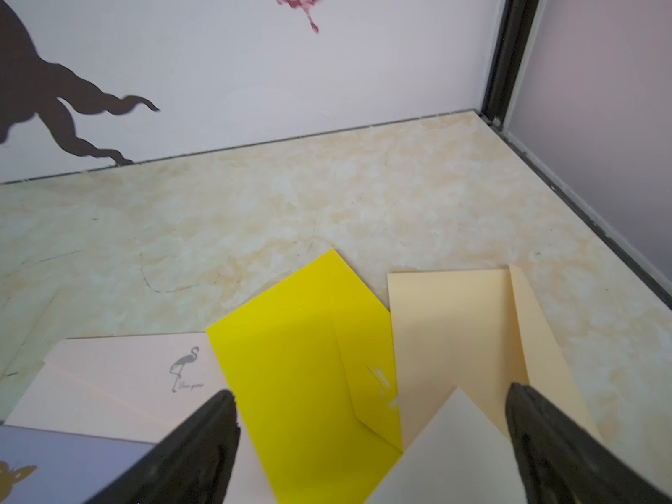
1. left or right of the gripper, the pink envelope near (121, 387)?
That's left.
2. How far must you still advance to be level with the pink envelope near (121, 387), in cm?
It's 6.6 cm.
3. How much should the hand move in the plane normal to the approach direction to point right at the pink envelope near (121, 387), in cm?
It's 17.1 cm left and 7.9 cm down in the gripper's frame.
